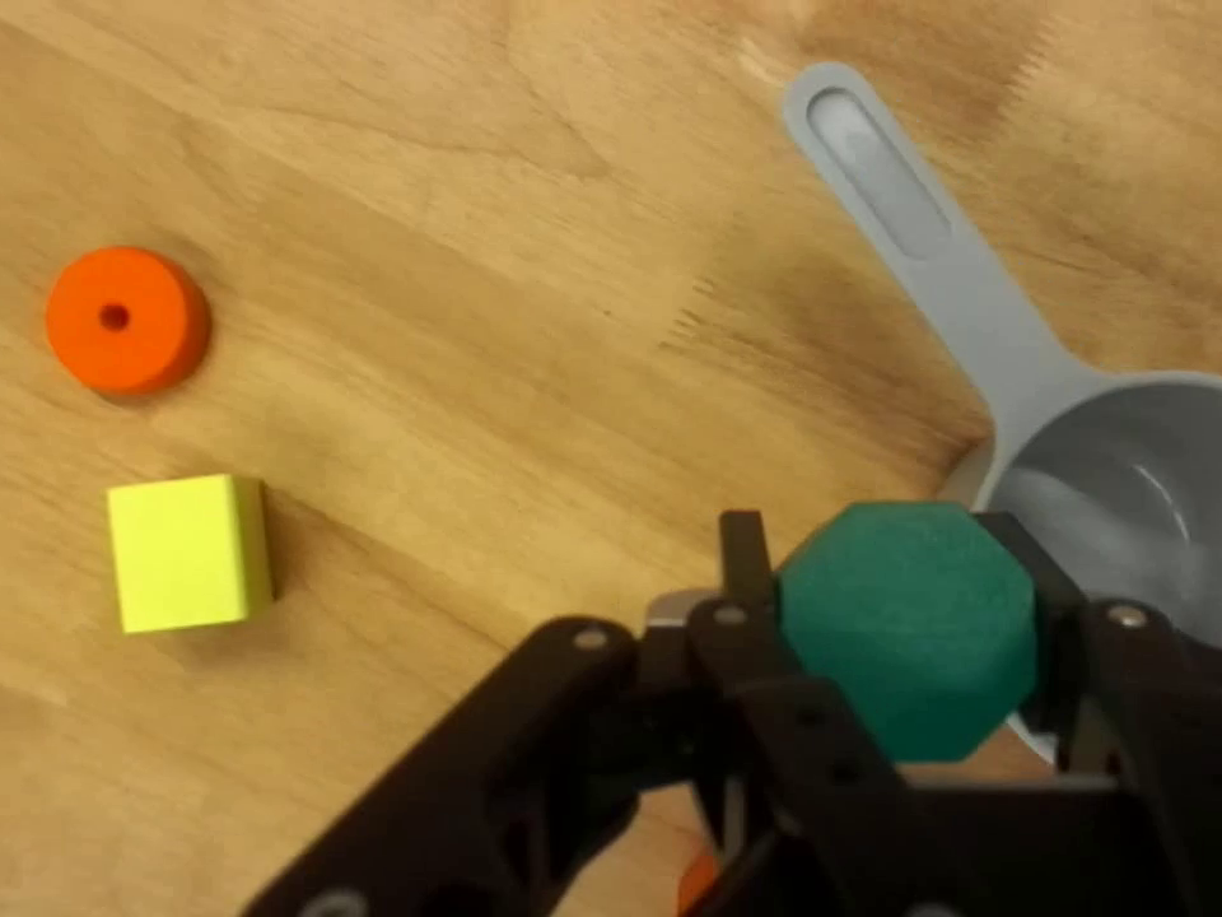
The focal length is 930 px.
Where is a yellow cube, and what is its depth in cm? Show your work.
Position in the image: (186, 524)
Edge pixels: (182, 480), (198, 624)
Size in pixels = √((198 - 182)² + (624 - 480)²) = 145 px
Actual size ≈ 3.3 cm
Distance = focal length × actual size / size in pixels = 930 × 3.3 / 145 = 21.2 cm
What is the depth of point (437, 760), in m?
0.096
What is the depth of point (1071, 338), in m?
0.245
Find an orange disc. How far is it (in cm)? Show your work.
Position in the image: (129, 322)
Edge pixels: (127, 247), (127, 394)
Size in pixels = 394 - 247 = 147 px
Actual size ≈ 3.6 cm
Distance = focal length × actual size / size in pixels = 930 × 3.6 / 147 = 22.8 cm
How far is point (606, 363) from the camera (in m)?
0.244
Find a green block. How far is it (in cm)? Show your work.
Position in the image: (904, 587)
Edge pixels: (826, 524), (1006, 715)
Size in pixels = √((1006 - 826)² + (715 - 524)²) = 262 px
Actual size ≈ 3.7 cm
Distance = focal length × actual size / size in pixels = 930 × 3.7 / 262 = 13.1 cm
